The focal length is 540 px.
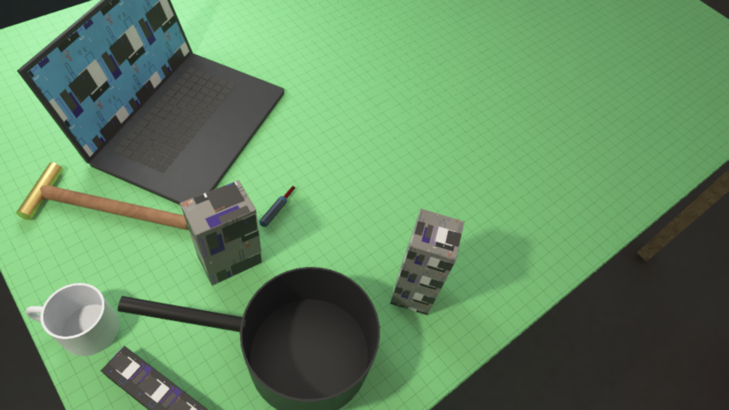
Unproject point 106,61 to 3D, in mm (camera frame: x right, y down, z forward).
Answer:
(-475, -264, 993)

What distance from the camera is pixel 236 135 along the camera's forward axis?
3.561ft

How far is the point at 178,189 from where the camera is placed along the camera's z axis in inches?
39.47

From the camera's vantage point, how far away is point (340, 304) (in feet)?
2.973

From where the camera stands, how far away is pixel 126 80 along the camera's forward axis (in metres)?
1.047

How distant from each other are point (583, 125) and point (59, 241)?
42.74 inches

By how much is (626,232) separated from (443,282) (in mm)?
474

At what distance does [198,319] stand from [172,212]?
0.910 feet

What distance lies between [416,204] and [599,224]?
0.367m

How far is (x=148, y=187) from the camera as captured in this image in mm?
998

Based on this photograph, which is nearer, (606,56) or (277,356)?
(277,356)

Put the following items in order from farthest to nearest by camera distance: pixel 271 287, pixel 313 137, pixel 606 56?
pixel 606 56 → pixel 313 137 → pixel 271 287

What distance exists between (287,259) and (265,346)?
0.525 feet

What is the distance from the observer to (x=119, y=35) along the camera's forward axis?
1.005 m

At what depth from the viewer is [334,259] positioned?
969 millimetres

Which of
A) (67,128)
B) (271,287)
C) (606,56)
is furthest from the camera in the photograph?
(606,56)

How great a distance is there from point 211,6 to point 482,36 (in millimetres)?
672

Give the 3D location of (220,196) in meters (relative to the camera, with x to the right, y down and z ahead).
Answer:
(-0.217, -0.013, 0.813)

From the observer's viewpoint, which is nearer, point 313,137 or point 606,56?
point 313,137

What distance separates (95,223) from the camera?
960mm

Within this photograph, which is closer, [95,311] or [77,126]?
[95,311]

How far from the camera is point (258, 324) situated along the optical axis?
869mm

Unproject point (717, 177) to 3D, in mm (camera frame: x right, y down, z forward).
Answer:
(1594, -123, 2442)
